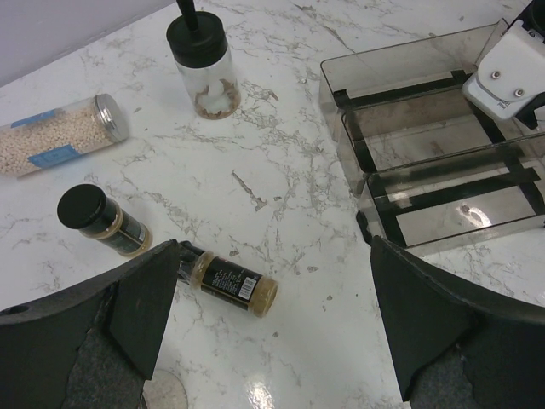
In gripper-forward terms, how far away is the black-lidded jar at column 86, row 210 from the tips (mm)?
Roughly 93 millimetres ahead of the tips.
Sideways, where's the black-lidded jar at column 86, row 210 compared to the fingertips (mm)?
158 millimetres left, more or less.
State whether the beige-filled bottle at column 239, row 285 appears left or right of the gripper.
Pretty sure it's left.
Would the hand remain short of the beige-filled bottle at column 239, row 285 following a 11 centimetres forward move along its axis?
no
